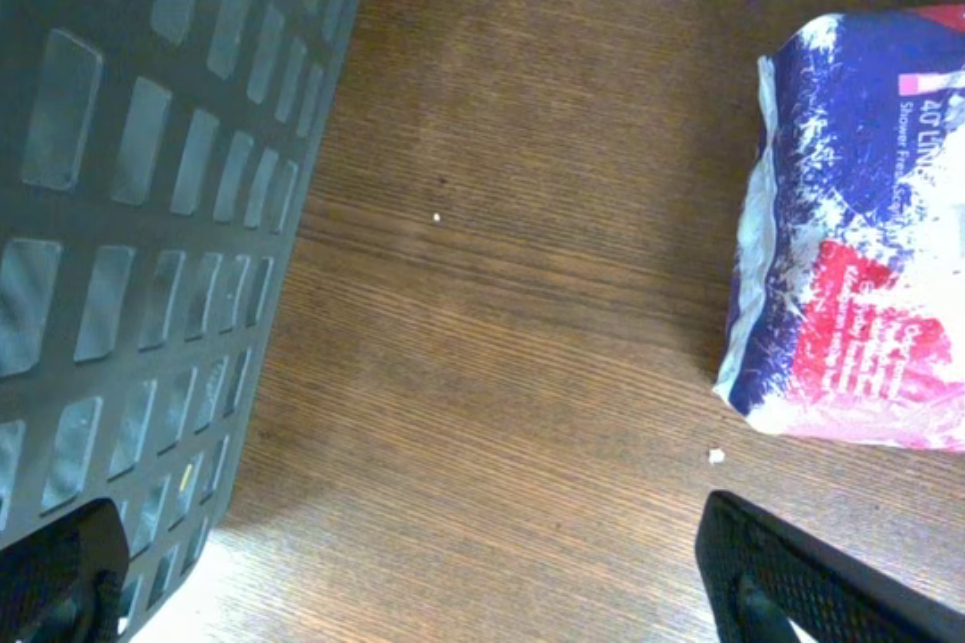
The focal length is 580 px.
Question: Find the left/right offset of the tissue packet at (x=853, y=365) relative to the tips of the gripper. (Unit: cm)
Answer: I'd say 13.2 centimetres right.

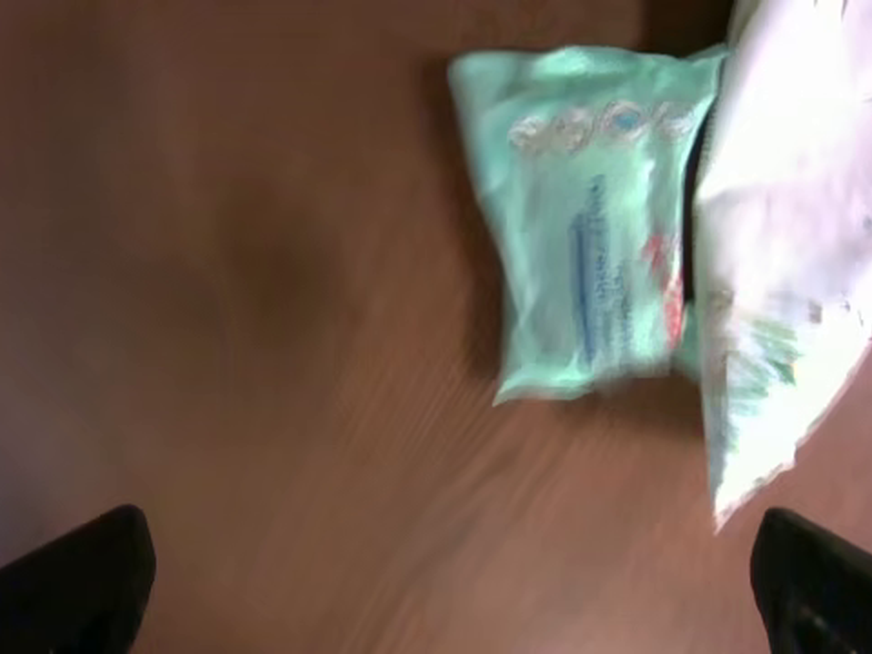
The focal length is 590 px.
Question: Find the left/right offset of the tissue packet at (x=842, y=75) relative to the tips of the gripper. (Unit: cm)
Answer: I'd say 10.8 centimetres right.

